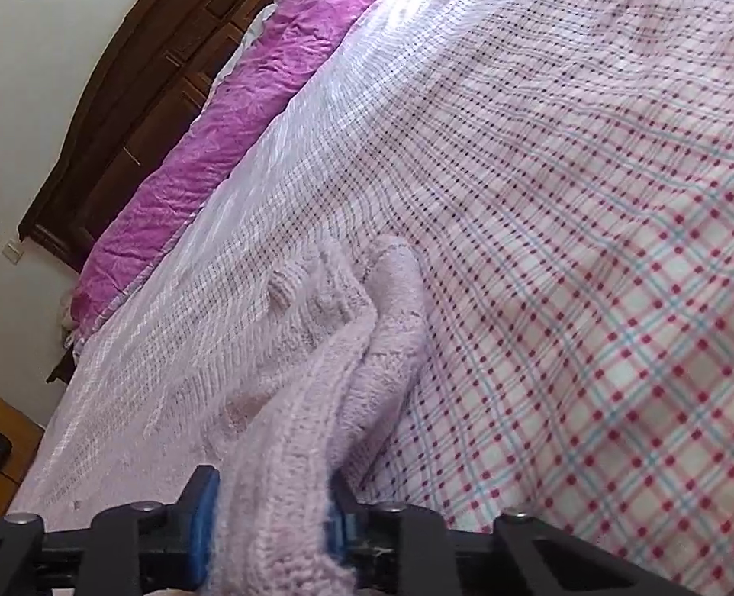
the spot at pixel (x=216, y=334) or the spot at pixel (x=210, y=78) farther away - the spot at pixel (x=210, y=78)
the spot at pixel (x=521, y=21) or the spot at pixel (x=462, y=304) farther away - the spot at pixel (x=521, y=21)
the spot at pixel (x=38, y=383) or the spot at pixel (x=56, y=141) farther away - the spot at pixel (x=38, y=383)
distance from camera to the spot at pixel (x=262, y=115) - 1.44 metres
